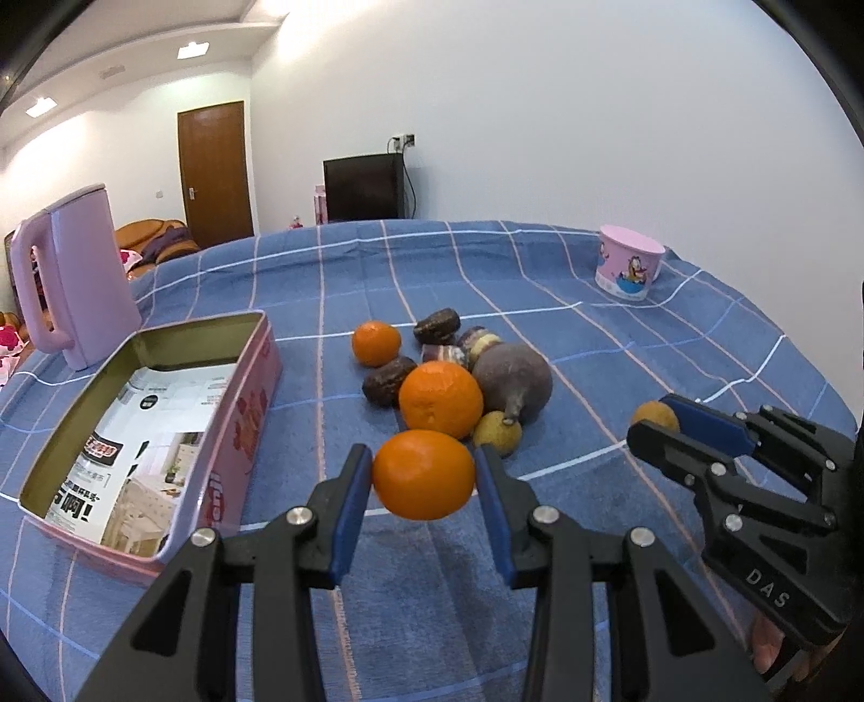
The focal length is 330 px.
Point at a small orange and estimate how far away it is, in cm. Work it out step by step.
Position in the image: (376, 342)
Edges: (352, 336), (398, 351)
Apparent span = √((398 − 352)² + (351 − 336)²) = 48 px
Real span ≈ 3.6 cm
Depth = focal length × real span / apparent span = 330 × 3.6 / 48 = 24.8 cm
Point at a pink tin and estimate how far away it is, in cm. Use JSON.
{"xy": [628, 264], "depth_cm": 36.0}
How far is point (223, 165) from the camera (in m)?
2.957
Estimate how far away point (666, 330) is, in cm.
31.5
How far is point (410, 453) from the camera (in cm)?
11.2
